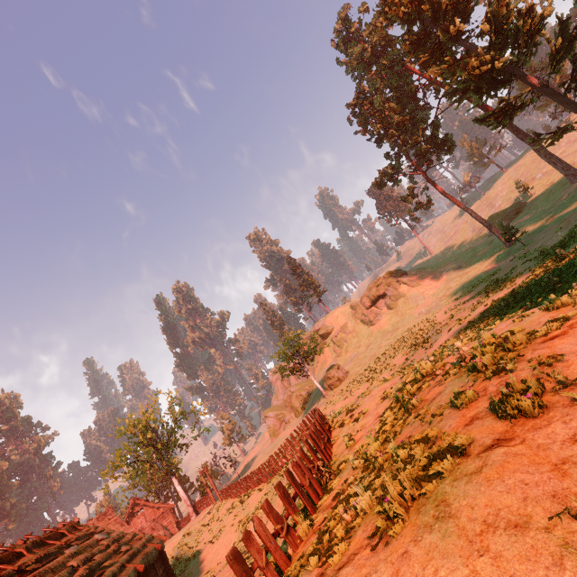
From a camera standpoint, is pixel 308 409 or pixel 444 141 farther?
pixel 308 409

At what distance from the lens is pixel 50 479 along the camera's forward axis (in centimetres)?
7494

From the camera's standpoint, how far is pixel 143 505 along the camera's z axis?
149 feet

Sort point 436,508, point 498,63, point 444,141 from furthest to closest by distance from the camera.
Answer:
point 444,141 → point 498,63 → point 436,508

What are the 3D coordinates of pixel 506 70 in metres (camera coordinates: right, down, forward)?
(22.26, -22.26, 29.50)

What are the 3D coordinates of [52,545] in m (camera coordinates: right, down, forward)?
(-13.02, 14.21, 15.93)

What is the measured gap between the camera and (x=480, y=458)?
427 centimetres

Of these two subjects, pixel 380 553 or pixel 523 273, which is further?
pixel 523 273

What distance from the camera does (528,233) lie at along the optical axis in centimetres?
3294

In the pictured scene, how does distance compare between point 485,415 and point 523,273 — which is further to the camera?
point 523,273

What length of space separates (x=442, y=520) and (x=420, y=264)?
70.8 metres

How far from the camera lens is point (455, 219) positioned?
77625 mm

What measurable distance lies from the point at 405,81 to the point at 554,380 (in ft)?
143

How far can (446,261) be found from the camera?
5131 centimetres

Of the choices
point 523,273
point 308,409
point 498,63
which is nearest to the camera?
point 523,273

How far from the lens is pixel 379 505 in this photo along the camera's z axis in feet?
16.3

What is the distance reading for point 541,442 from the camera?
4.01 metres

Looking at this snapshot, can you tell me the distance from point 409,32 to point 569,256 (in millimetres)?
35139

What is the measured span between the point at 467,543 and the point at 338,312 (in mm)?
54692

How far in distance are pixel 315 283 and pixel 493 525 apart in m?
61.8

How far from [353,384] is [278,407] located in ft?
84.3

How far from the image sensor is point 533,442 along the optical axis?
13.4ft

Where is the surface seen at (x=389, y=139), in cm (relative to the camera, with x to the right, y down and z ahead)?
(1348, -1983, 3834)
